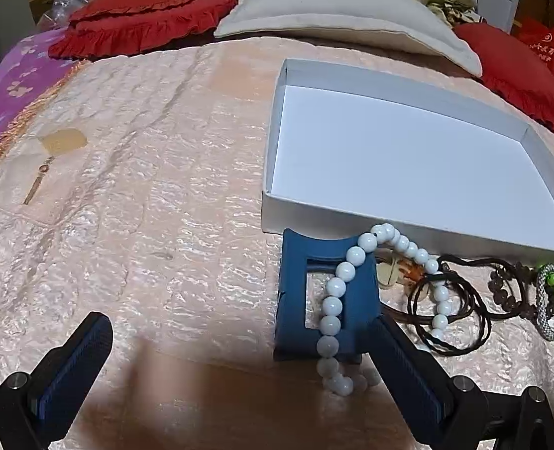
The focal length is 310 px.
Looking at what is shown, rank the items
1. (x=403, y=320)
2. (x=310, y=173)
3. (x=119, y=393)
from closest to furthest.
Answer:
(x=119, y=393) → (x=403, y=320) → (x=310, y=173)

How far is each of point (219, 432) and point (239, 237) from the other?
113 millimetres

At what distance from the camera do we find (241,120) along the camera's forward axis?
265mm

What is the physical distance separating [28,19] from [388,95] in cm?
154.5

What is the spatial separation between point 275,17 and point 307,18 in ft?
0.159

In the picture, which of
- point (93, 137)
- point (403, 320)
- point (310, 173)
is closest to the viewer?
point (403, 320)

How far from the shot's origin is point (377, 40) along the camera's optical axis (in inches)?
15.65

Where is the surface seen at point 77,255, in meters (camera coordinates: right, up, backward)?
(-0.125, -0.019, -0.164)

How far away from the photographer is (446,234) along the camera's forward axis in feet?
0.571

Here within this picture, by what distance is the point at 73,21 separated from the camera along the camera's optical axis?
15.33 inches

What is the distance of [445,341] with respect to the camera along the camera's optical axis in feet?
0.490

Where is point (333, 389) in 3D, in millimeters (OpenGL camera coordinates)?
(29, -79, -133)

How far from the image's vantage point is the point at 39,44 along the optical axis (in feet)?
1.518

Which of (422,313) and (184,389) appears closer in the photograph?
(184,389)

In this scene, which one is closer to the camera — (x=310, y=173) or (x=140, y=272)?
(x=140, y=272)

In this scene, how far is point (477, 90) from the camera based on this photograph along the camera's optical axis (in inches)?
15.21

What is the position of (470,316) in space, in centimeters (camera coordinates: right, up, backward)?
(12.7, -5.6, -16.3)

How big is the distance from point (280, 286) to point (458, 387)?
93 millimetres

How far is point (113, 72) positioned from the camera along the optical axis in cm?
34.0

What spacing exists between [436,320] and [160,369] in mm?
156

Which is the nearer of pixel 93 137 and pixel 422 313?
pixel 422 313

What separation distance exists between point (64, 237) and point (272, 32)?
0.402 meters

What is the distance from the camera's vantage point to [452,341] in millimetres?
153
